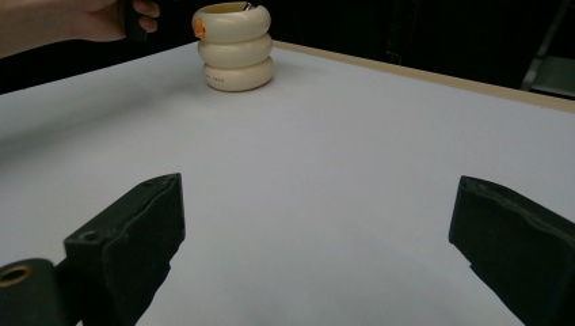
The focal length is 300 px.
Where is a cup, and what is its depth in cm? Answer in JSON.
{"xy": [231, 27], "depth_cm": 35.4}
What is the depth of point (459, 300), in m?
0.164
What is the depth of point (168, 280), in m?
0.185
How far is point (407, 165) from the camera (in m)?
0.262
